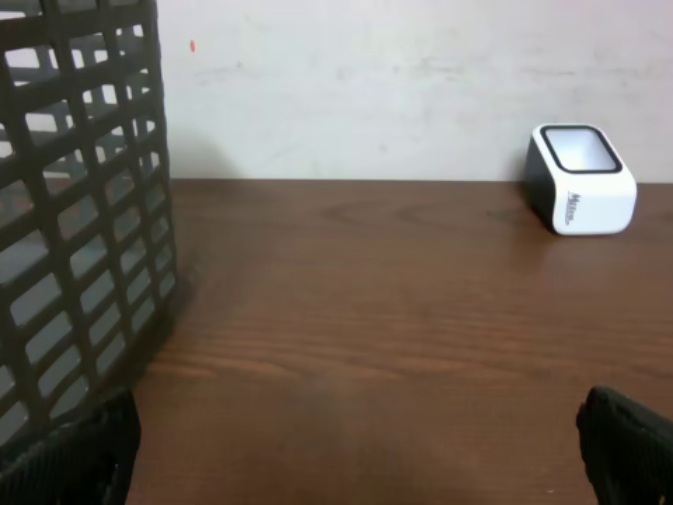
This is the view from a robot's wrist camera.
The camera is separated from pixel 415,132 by 58.7 centimeters.
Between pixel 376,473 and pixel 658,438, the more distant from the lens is pixel 376,473.
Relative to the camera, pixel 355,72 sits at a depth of 55.5 centimeters.
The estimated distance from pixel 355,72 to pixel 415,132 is 10.7 centimeters.
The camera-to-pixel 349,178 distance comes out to 62.7 centimeters.
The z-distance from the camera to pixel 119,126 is 26.0 centimeters.
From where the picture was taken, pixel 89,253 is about 25.3 centimeters away.
